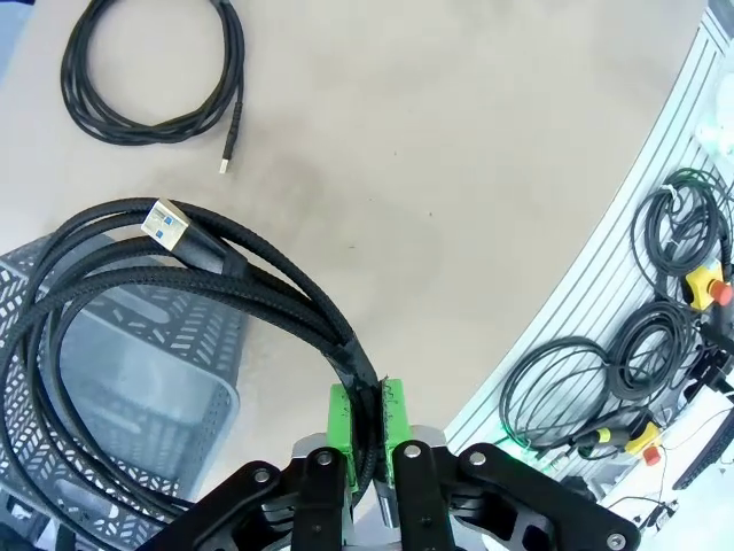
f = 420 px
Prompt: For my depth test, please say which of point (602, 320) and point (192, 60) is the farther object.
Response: It's point (602, 320).

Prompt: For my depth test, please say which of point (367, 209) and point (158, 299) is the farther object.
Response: It's point (367, 209).

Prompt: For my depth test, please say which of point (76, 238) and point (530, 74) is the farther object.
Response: It's point (530, 74).

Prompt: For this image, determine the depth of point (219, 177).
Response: Depth: 32.6 cm.

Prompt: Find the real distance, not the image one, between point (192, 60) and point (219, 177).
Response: It comes to 10.3 cm.

